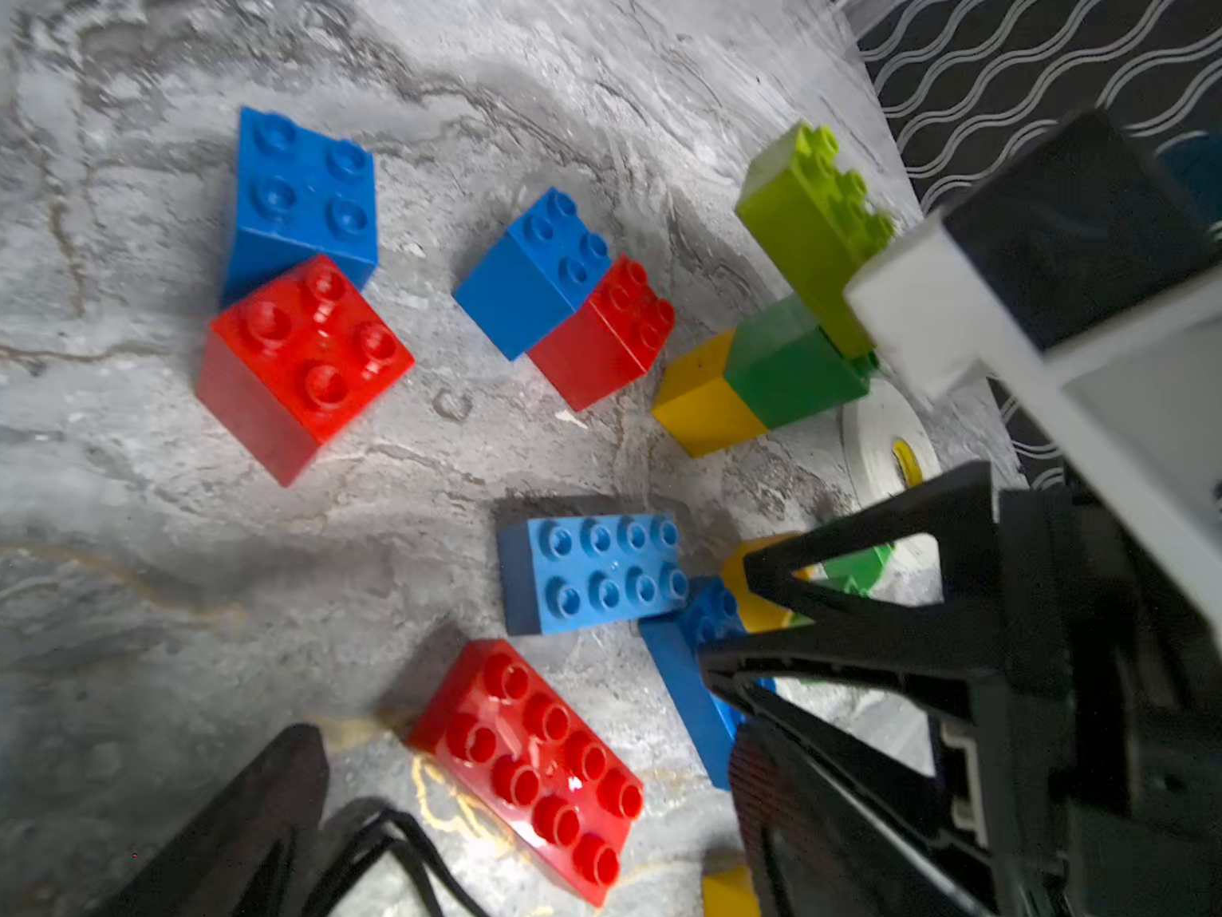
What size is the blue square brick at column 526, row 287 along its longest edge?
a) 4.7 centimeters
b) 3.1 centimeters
a

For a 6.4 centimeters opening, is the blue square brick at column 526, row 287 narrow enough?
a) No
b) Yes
b

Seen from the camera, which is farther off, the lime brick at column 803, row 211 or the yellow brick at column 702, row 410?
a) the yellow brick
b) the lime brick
a

